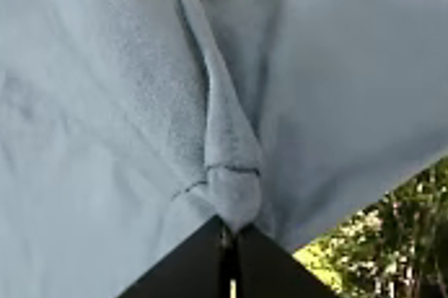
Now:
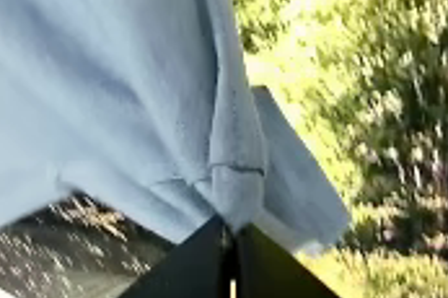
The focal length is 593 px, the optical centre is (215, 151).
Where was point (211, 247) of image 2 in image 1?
on the gripper
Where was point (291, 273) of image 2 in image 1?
on the gripper
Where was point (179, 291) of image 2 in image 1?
on the gripper
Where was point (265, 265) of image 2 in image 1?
on the gripper
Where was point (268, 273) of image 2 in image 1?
on the gripper
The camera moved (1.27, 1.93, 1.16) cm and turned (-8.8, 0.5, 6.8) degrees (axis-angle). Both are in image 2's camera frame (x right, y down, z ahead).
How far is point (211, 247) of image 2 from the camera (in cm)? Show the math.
In image 1: it moves with the camera, so can't triangulate
Estimated depth ≈ 13.9 cm
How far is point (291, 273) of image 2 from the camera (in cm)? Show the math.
In image 1: it moves with the camera, so can't triangulate
Estimated depth ≈ 12.6 cm
